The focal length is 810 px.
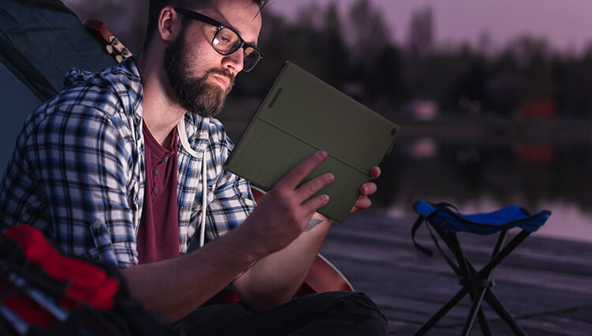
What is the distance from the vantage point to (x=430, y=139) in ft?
156

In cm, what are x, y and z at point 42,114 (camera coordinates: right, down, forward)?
(-56, -12, 177)

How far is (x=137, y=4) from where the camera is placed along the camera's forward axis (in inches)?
1899

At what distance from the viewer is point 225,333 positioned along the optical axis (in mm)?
2091

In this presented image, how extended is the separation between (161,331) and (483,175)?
68.6 feet

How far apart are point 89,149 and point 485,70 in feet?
235

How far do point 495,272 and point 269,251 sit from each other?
3577mm

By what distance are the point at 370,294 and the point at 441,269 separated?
910mm

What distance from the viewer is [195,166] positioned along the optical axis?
217cm

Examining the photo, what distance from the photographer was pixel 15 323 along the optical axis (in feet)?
3.91

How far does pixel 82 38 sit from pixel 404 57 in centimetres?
7456

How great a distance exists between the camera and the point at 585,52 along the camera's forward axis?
2870 inches

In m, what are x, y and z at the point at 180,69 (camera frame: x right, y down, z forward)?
(-0.29, -0.25, 2.03)

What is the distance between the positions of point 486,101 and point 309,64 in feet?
58.6

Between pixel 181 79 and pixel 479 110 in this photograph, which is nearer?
pixel 181 79

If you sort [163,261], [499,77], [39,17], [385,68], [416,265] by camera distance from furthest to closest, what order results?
[499,77]
[385,68]
[416,265]
[39,17]
[163,261]

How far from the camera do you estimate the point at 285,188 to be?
1.60 meters

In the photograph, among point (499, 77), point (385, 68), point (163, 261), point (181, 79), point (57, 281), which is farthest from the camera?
point (499, 77)

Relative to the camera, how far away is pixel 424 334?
3273 mm

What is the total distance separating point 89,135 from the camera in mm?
1710

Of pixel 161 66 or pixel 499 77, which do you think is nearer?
pixel 161 66

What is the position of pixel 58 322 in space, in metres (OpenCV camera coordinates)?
(-0.35, 0.23, 1.19)
